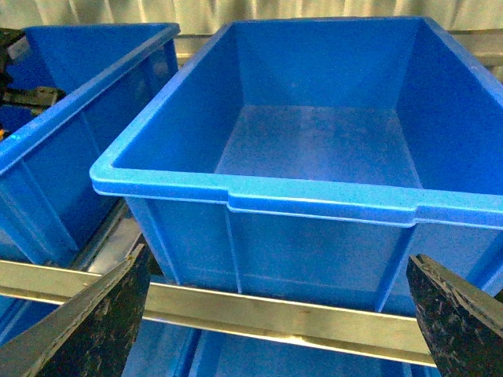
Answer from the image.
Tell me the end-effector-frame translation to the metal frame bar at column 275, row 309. right: 0.6 inches / down: 7.3 inches / forward: 5.3 inches
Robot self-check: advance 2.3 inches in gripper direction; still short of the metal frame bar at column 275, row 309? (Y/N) Y
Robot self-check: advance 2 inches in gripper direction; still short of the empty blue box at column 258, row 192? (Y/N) Y
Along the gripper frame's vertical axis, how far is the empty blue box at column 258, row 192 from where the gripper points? down: 1.2 inches
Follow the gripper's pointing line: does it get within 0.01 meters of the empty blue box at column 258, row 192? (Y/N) N
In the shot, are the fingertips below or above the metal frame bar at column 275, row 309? above
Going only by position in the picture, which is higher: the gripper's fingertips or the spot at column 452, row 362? the gripper's fingertips
